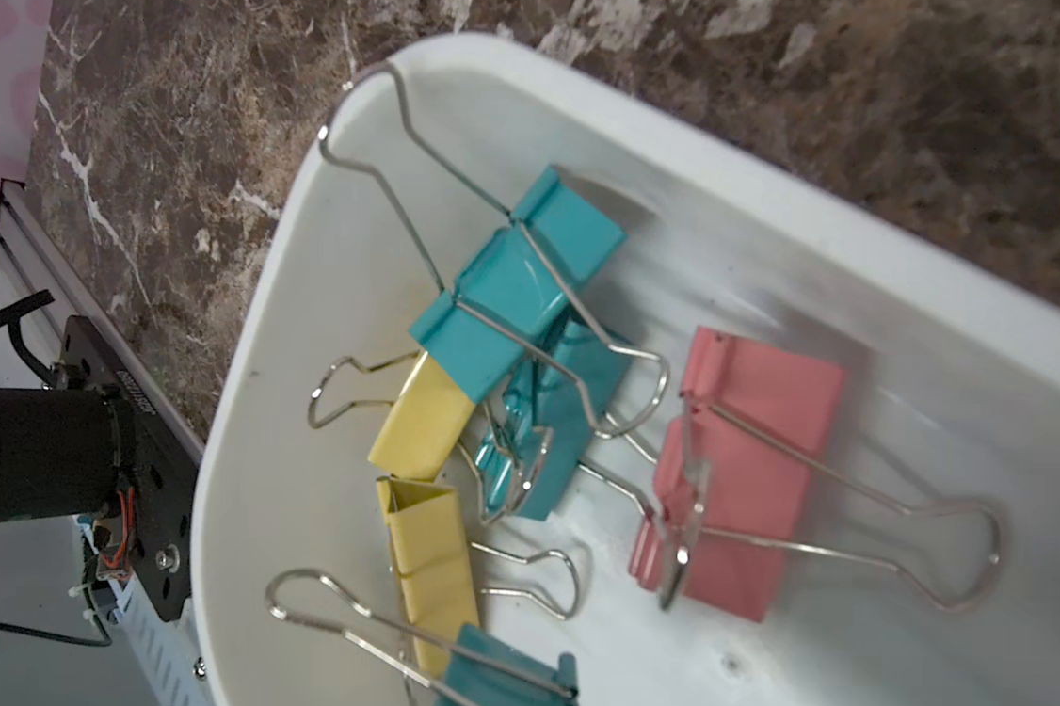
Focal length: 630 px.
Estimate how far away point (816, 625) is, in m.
0.131
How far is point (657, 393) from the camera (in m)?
0.153
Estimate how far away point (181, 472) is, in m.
0.304
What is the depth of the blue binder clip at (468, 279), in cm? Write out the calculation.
Physical size ~ 4.9 cm
Edges: (413, 335), (565, 183)
Size in pixels = sqrt((565 - 413)**2 + (335 - 183)**2) = 215 px
Depth = focal length * physical size / size in pixels = 630 * 4.9 / 215 = 14.4 cm
